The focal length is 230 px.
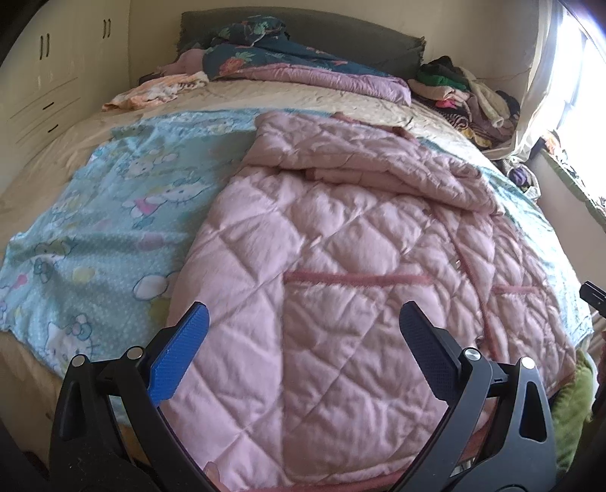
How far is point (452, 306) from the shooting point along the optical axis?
0.188 m

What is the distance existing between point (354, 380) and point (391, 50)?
2266mm

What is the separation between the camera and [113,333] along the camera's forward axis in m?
0.145

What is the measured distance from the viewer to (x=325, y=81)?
3.377ft

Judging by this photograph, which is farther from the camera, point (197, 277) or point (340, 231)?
point (340, 231)

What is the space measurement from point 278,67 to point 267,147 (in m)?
1.030

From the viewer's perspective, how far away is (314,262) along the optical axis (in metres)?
0.203

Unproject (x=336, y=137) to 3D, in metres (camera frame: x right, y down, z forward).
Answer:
(0.052, -0.159, 0.332)

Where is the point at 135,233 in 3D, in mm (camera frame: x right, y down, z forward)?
(-182, -8, 208)

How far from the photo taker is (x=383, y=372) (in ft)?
0.475

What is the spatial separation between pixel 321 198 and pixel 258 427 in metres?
0.239

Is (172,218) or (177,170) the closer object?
(172,218)

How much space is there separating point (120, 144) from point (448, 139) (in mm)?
1145

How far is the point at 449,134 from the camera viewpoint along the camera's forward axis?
2.787 feet

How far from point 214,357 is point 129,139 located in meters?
0.531

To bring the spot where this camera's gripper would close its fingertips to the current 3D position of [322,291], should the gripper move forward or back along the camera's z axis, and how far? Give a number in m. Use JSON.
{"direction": "forward", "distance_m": 0.050}

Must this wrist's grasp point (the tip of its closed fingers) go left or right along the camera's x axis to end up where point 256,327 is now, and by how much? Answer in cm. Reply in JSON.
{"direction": "left", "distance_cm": 3.2}

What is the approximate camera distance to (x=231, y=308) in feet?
0.517

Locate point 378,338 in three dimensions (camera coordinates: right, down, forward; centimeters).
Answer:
(5.8, 7.3, 15.8)

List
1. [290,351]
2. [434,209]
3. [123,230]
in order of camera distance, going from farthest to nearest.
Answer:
1. [434,209]
2. [123,230]
3. [290,351]

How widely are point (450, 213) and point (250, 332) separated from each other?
12.76 inches

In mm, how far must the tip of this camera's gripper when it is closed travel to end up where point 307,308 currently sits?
44

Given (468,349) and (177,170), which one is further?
(177,170)

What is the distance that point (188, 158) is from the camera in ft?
1.179

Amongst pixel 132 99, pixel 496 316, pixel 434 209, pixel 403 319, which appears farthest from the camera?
pixel 132 99

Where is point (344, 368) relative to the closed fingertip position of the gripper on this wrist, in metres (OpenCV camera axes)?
(0.030, 0.055, 0.015)

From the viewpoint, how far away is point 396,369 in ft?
0.481
